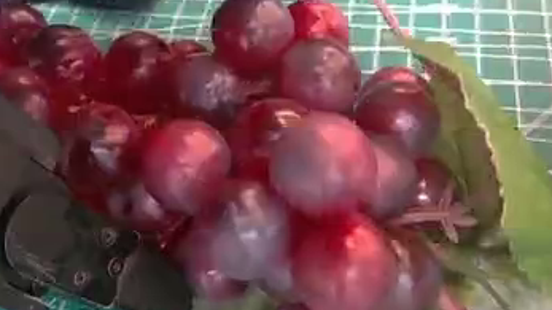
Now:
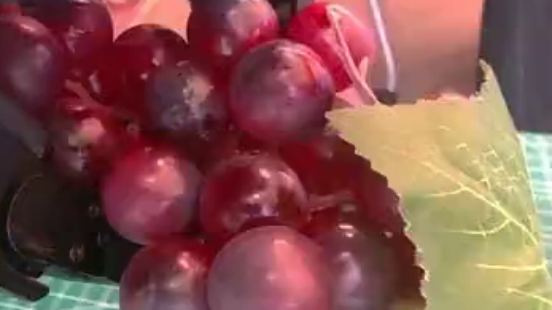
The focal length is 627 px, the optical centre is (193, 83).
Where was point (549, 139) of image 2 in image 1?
out of view
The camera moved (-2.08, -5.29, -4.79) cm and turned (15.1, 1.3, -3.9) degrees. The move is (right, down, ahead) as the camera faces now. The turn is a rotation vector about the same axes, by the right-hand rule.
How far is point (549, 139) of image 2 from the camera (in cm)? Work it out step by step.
Same point in image 1: out of view, so can't triangulate
Estimated depth ~ 32.5 cm
